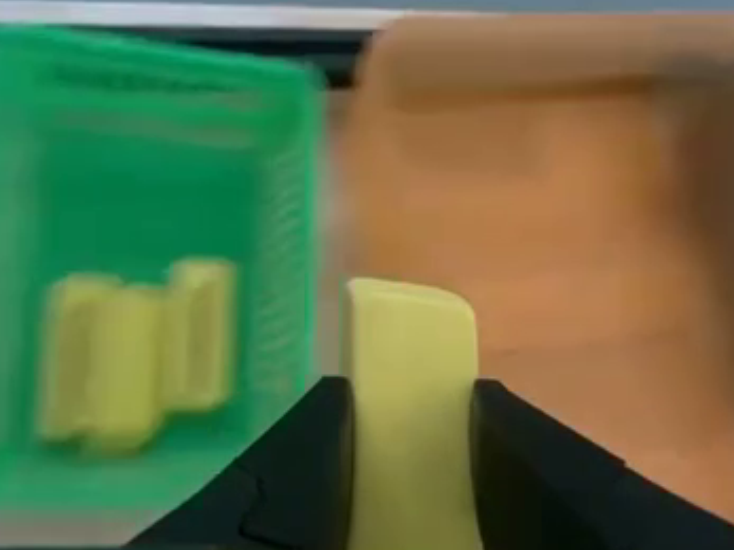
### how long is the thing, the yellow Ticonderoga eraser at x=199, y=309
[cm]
6.0

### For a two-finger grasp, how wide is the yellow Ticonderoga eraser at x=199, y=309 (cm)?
2.6

